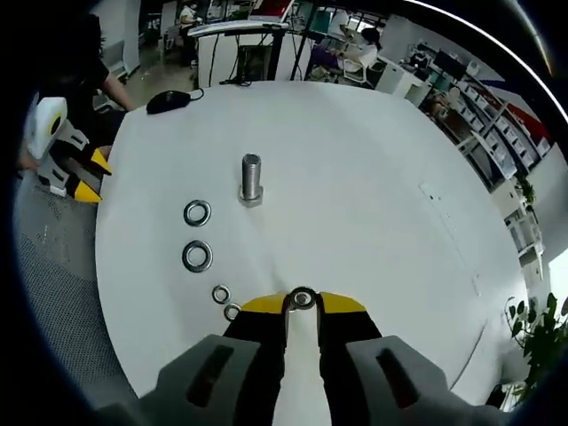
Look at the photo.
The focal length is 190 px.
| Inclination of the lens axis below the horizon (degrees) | 59 |
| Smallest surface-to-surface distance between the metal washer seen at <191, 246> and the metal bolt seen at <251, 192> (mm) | 64 |
